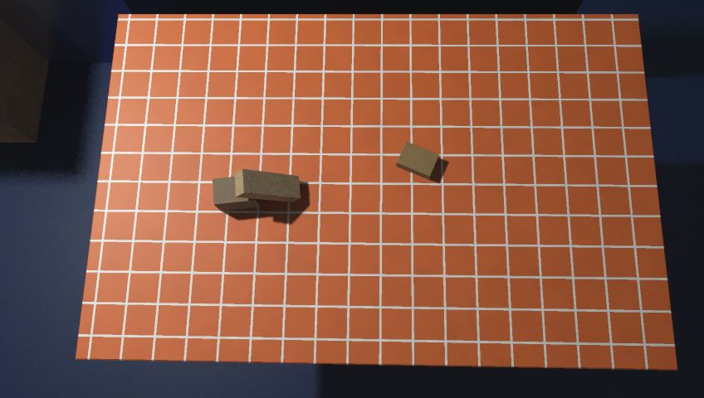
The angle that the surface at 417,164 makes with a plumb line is 89 deg.
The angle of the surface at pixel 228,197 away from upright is 89 deg.
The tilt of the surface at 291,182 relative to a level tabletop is 41 deg.
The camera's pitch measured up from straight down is 14 deg.
